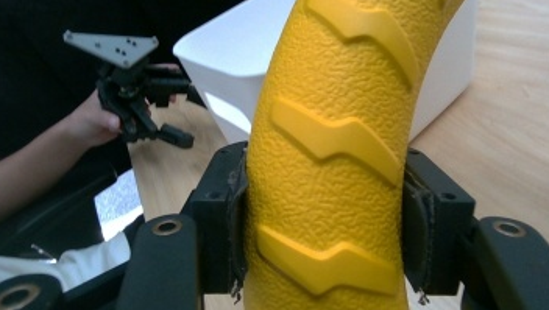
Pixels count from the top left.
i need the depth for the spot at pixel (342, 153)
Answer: Around 7.0 cm
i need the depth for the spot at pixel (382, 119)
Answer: Around 7.1 cm
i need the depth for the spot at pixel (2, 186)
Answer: Around 48.7 cm
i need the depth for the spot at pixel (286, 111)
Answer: Around 7.3 cm
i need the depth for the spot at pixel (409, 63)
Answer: Around 7.2 cm
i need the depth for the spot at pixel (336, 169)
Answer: Around 7.0 cm
